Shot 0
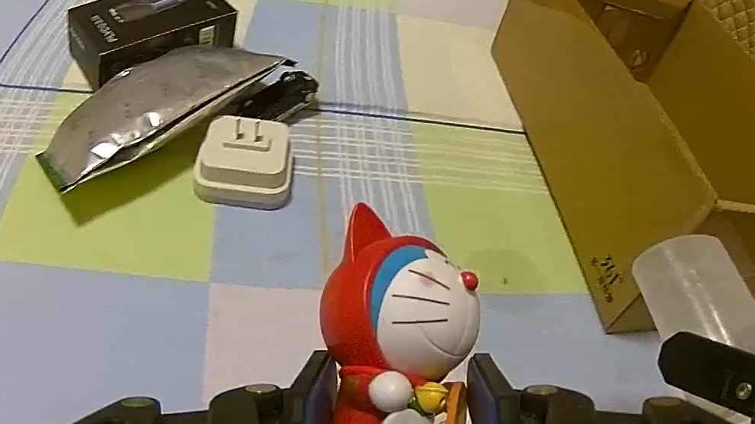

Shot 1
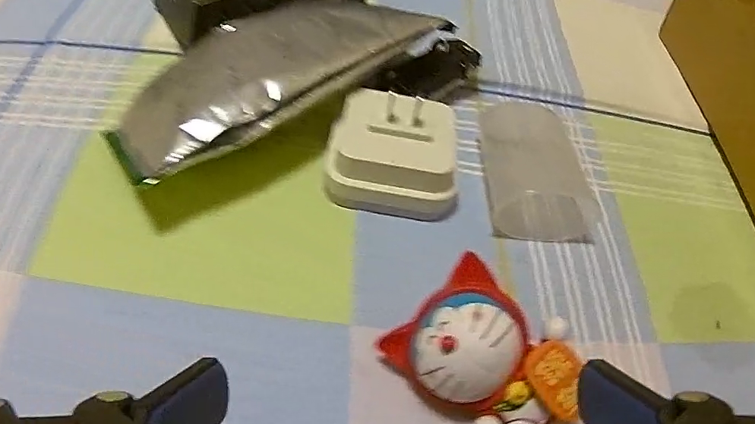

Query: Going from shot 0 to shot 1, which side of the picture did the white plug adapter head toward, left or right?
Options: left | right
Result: right
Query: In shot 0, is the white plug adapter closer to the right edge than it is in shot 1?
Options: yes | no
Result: no
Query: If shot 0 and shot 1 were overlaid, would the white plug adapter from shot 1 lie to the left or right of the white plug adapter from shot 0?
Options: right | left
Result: right
